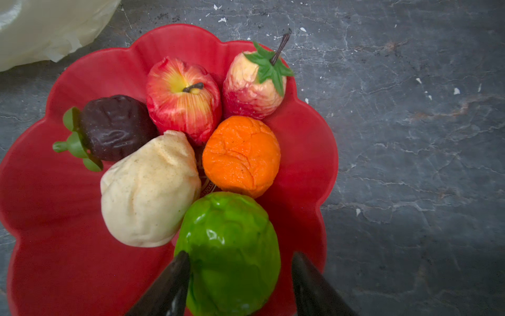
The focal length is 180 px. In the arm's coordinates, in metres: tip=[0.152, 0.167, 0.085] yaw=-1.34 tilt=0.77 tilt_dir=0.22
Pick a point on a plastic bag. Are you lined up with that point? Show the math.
Plastic bag: at (44, 28)
Going straight down, the gripper lands at: (239, 258)
Error right in the image ~ -0.169 m
Error up in the image ~ 0.168 m
Image right, in the arm's axes = (cos(yaw), sin(yaw)) = (cos(-1.34), sin(-1.34)) = (0.229, -0.973)
Image up, in the arm's axes = (-sin(yaw), cos(yaw)) = (0.973, 0.229)
Move = error right * image right + error up * image up = -0.169 * (0.229, -0.973) + 0.168 * (0.973, 0.229) = (0.125, 0.203) m
Target = tip + move = (0.152, 0.167) + (0.125, 0.203) = (0.277, 0.370) m
Distance to move = sqrt(0.125**2 + 0.203**2) = 0.238 m
Lined up (within 0.02 m)? 0.238 >= 0.02, so no
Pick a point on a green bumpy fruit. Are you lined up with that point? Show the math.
Green bumpy fruit: at (227, 235)
Going straight down, the gripper lands at: (239, 258)
Error right in the image ~ -0.006 m
Error up in the image ~ 0.013 m
Image right, in the arm's axes = (cos(yaw), sin(yaw)) = (cos(-1.34), sin(-1.34)) = (0.229, -0.973)
Image up, in the arm's axes = (-sin(yaw), cos(yaw)) = (0.973, 0.229)
Move = error right * image right + error up * image up = -0.006 * (0.229, -0.973) + 0.013 * (0.973, 0.229) = (0.011, 0.009) m
Target = tip + move = (0.152, 0.167) + (0.011, 0.009) = (0.163, 0.176) m
Distance to move = sqrt(0.011**2 + 0.009**2) = 0.014 m
Lined up (within 0.02 m)? 0.014 < 0.02, so yes
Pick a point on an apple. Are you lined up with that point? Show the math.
Apple: at (183, 102)
Going straight down, the gripper lands at: (239, 258)
Error right in the image ~ -0.042 m
Error up in the image ~ 0.095 m
Image right, in the arm's axes = (cos(yaw), sin(yaw)) = (cos(-1.34), sin(-1.34)) = (0.229, -0.973)
Image up, in the arm's axes = (-sin(yaw), cos(yaw)) = (0.973, 0.229)
Move = error right * image right + error up * image up = -0.042 * (0.229, -0.973) + 0.095 * (0.973, 0.229) = (0.083, 0.063) m
Target = tip + move = (0.152, 0.167) + (0.083, 0.063) = (0.235, 0.230) m
Distance to move = sqrt(0.083**2 + 0.063**2) = 0.104 m
Lined up (within 0.02 m)? 0.104 >= 0.02, so no
